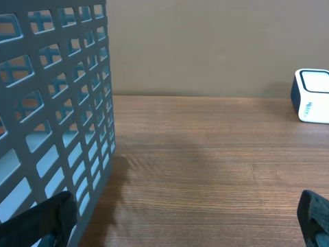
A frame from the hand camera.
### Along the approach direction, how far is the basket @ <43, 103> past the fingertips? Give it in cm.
7.5 cm

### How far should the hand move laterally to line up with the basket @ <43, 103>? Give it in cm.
left 10.1 cm

